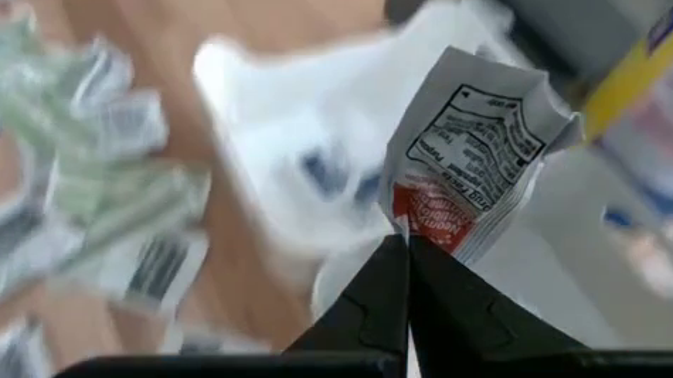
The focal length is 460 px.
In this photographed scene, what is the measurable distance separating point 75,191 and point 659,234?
0.330 m

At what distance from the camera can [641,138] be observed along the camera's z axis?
256mm

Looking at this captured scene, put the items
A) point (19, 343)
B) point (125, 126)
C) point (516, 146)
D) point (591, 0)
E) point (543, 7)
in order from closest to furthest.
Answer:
point (516, 146), point (19, 343), point (125, 126), point (591, 0), point (543, 7)

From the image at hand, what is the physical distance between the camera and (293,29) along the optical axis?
38.1 cm

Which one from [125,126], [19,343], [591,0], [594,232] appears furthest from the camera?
[591,0]

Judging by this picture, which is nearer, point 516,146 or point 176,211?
point 516,146

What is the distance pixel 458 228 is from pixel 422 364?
30 millimetres

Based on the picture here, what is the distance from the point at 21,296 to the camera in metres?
0.246

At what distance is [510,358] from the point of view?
5.3 cm

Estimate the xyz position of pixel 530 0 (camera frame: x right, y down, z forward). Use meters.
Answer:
(0.186, -0.180, 0.419)

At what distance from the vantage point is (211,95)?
26.1 centimetres

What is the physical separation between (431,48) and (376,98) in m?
0.056

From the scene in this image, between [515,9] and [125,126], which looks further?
[515,9]

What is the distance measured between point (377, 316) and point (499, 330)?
0.056 feet

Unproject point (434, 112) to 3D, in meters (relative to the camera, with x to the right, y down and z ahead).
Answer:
(0.021, -0.016, 0.096)

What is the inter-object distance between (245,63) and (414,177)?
205mm

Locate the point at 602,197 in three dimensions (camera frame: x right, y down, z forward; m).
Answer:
(0.158, 0.005, 0.261)

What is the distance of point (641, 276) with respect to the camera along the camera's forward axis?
255 millimetres

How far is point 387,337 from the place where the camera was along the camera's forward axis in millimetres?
61

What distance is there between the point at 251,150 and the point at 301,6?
0.528 ft

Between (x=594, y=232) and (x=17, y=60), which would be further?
(x=17, y=60)

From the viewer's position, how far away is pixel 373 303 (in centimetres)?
7.1

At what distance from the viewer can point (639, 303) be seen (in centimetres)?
26.0
